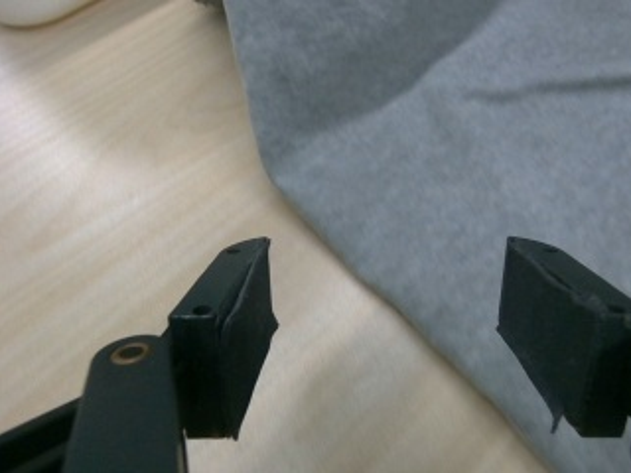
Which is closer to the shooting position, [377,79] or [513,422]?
[513,422]

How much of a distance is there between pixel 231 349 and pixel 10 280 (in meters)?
0.136

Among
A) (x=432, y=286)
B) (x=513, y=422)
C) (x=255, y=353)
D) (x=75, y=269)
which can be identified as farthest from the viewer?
(x=75, y=269)

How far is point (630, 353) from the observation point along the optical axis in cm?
6.3

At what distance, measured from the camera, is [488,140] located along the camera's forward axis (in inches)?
6.76

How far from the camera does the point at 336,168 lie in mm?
174

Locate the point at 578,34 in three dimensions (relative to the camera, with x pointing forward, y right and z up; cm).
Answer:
(19.8, 12.9, 9.9)

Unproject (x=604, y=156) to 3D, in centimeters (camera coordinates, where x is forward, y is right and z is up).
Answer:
(16.0, 11.5, 3.2)

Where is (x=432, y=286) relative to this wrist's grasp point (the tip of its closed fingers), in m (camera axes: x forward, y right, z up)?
(0.030, 0.020, -0.009)

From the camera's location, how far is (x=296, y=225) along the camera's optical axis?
16.4 cm

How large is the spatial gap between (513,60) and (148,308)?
0.191 metres

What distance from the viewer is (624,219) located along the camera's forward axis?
14.5 cm

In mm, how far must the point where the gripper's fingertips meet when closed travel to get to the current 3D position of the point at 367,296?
35

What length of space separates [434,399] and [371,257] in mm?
52

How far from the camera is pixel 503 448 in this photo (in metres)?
0.116

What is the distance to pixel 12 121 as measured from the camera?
0.217 meters

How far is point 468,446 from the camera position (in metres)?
0.117

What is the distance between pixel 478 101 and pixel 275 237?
108 millimetres

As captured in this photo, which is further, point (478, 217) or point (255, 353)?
point (478, 217)

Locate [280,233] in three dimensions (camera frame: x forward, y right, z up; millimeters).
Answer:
(163, -13, 1)

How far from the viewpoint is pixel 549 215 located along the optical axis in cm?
15.0

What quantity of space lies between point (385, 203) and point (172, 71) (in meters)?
0.134

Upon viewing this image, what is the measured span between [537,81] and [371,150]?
0.085m

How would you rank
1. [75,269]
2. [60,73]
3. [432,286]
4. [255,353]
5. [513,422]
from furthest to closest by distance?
[60,73]
[75,269]
[432,286]
[513,422]
[255,353]

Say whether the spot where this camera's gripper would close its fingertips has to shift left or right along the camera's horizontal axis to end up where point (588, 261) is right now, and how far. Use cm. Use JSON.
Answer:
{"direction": "right", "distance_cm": 7.5}

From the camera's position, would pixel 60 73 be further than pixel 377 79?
Yes

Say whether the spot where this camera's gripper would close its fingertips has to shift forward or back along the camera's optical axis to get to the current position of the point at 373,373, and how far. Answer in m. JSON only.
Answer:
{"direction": "forward", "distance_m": 0.020}
